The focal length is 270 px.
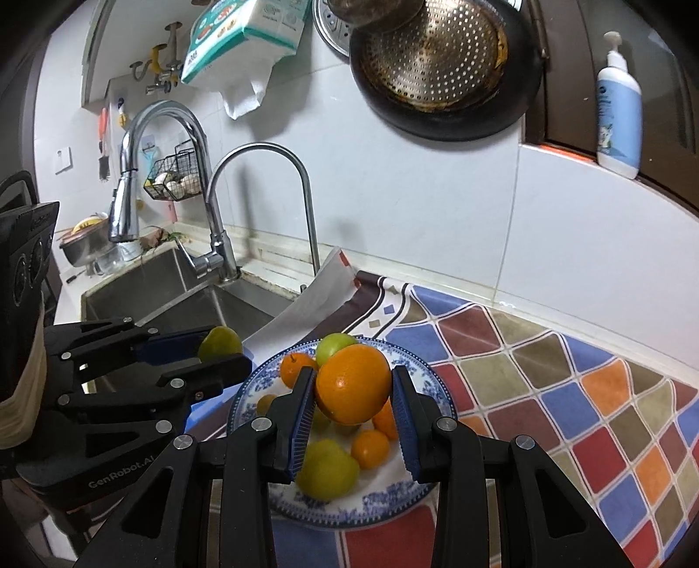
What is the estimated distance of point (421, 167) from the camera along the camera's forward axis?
29.6 centimetres

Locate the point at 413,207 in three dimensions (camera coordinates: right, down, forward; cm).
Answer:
(7.8, -12.2, 33.1)

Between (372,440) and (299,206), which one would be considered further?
(299,206)

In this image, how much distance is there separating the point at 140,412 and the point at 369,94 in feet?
1.174

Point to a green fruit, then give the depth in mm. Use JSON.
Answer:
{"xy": [327, 470], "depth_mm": 161}

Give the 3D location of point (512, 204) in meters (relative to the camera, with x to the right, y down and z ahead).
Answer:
(0.180, -0.109, 0.253)

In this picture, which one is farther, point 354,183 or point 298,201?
point 298,201

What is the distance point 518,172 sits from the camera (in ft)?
0.755

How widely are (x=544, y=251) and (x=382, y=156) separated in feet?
0.773

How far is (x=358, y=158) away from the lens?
0.339 m

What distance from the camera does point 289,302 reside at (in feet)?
1.477

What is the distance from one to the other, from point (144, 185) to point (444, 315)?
0.846m

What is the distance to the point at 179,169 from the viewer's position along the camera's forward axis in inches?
25.81

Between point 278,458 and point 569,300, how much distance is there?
0.349m

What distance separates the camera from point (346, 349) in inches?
4.43

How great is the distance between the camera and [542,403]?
23.0 centimetres

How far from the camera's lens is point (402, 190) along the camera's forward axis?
12.88 inches

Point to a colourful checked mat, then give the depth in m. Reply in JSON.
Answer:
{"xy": [568, 393], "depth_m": 0.233}

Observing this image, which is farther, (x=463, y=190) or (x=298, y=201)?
(x=298, y=201)

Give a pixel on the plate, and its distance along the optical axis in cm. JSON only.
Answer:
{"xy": [430, 376], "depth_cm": 27.0}
